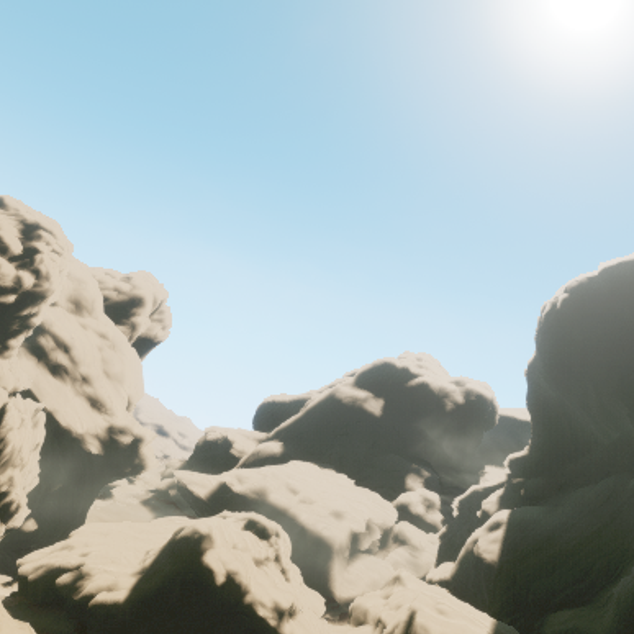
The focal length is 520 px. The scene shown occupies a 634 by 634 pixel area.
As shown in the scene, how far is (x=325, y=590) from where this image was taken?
73440mm

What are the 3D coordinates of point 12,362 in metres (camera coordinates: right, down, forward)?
(-33.74, 4.87, 58.85)

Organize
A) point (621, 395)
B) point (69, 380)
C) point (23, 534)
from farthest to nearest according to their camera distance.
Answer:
1. point (69, 380)
2. point (23, 534)
3. point (621, 395)

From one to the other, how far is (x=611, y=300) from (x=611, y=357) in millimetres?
5566

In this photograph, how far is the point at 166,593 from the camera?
44094 millimetres

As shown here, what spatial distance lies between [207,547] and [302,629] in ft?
37.9

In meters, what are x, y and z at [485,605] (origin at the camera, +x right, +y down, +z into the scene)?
(14.84, 25.08, 47.55)

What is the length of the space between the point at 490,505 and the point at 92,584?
3948cm

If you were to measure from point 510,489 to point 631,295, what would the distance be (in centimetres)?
2428

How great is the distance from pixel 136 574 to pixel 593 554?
120 ft

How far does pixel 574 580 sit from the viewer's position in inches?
1597

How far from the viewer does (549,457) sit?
58065 millimetres

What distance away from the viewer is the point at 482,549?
48205 mm

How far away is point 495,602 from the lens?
44.5 metres

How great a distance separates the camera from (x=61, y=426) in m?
72.5

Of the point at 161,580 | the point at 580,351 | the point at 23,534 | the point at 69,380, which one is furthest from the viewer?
the point at 69,380

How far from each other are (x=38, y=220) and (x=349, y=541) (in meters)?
61.7

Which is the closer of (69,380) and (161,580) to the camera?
(161,580)

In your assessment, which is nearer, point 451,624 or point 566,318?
point 451,624

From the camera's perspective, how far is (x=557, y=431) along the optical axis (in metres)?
58.6

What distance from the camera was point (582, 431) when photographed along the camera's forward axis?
184 ft

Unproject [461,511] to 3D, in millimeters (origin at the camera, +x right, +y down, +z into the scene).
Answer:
(17812, 23742, 66074)
